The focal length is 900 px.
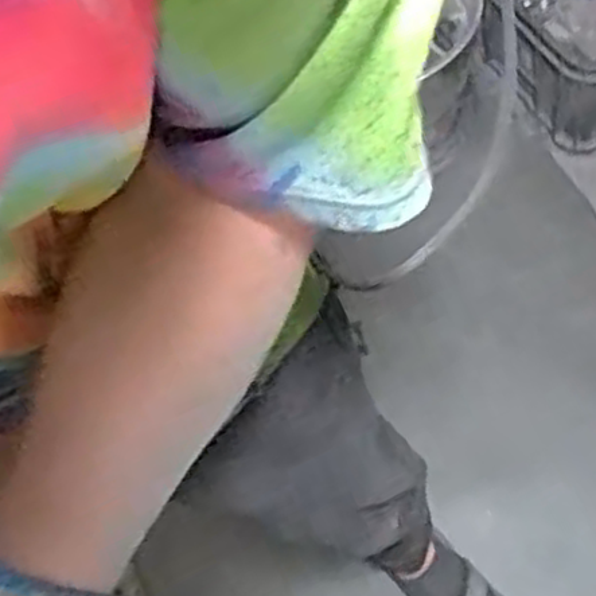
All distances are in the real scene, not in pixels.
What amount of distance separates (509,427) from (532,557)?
0.586ft

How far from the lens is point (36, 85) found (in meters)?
0.250

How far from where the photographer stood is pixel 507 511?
3.893ft

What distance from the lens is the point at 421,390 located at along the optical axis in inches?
49.27

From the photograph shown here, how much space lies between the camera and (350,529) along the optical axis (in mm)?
749

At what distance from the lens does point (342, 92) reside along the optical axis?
28.9 cm

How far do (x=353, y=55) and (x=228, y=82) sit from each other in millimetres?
38

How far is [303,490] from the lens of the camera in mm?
718

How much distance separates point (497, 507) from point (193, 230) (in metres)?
0.955

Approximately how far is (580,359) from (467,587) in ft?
1.175

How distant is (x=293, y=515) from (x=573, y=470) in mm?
590

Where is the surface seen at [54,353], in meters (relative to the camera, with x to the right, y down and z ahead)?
(-0.090, 0.022, 0.366)

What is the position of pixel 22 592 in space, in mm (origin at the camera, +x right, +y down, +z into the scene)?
(-94, 103, 331)

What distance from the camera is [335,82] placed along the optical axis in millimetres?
285

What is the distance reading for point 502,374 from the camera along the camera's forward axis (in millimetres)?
1238

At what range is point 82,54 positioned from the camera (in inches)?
9.77

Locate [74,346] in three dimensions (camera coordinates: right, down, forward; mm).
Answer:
(-82, 19, 360)
